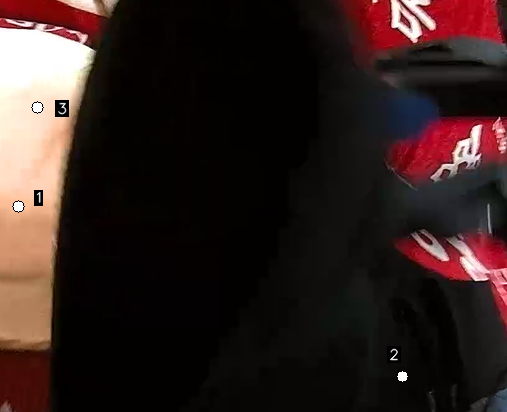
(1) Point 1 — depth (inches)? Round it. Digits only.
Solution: 7
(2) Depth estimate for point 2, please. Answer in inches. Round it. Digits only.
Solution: 10
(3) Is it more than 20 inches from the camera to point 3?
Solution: No.
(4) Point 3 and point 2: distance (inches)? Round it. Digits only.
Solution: 13
